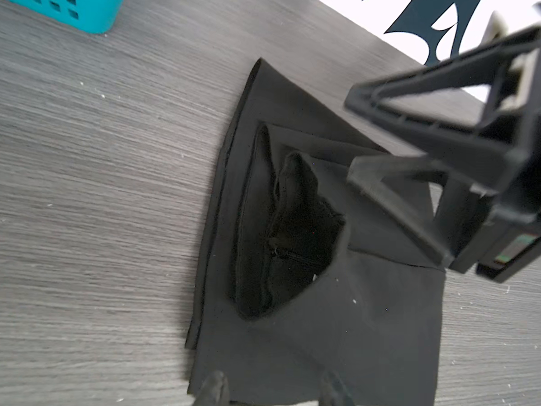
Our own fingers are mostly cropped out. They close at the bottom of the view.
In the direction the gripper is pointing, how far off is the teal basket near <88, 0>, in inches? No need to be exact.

7

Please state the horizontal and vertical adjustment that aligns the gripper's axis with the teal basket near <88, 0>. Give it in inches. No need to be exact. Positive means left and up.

+4, +5

